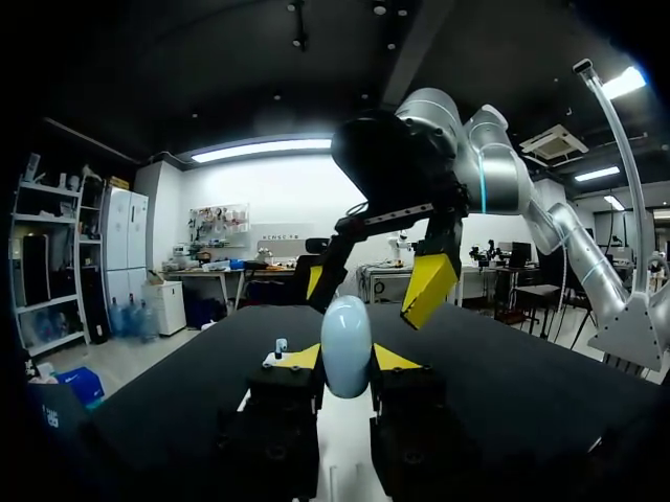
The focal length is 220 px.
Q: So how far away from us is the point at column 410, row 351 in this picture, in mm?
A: 350
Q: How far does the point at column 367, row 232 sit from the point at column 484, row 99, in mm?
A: 3754
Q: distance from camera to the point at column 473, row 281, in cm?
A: 318.4
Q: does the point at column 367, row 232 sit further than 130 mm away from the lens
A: yes
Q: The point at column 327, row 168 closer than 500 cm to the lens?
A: yes
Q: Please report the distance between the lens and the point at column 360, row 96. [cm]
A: 246.6
